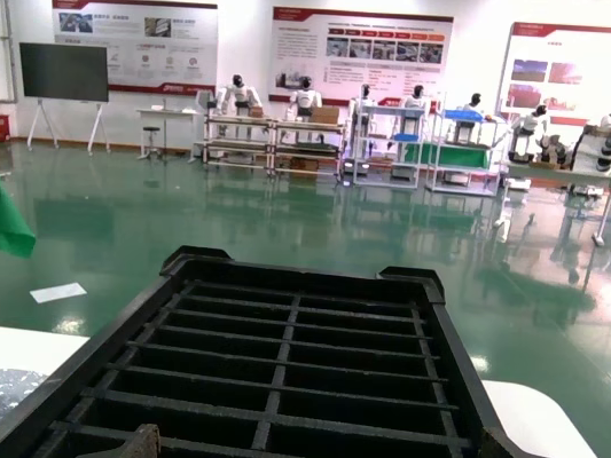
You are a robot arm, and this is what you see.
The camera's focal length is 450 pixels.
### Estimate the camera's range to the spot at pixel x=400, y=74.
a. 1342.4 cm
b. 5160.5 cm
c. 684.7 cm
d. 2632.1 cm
c

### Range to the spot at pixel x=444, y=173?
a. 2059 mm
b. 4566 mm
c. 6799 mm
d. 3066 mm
c

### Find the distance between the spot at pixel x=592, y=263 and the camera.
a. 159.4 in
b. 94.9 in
a

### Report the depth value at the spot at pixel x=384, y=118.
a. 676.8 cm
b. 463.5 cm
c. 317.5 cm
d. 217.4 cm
a

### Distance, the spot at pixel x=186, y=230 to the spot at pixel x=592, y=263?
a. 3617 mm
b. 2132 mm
a

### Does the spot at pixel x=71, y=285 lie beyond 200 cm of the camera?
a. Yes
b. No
a

